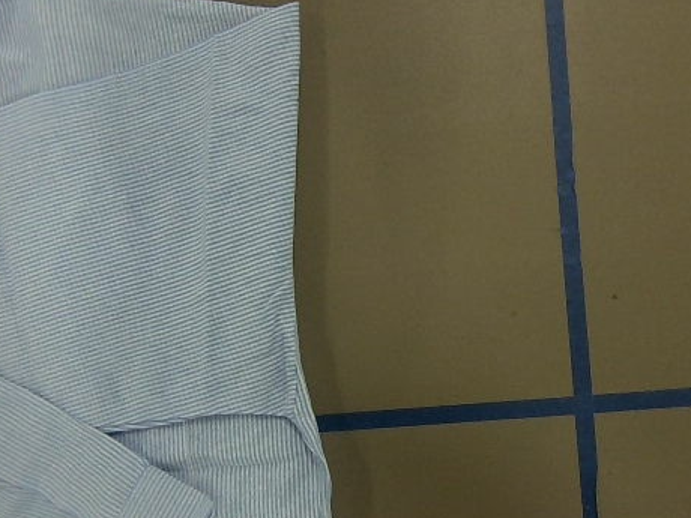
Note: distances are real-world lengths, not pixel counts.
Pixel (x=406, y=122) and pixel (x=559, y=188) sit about 9.1 cm from each other.
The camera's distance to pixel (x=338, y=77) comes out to 39.0 cm.
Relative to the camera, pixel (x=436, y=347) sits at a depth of 37.4 cm.
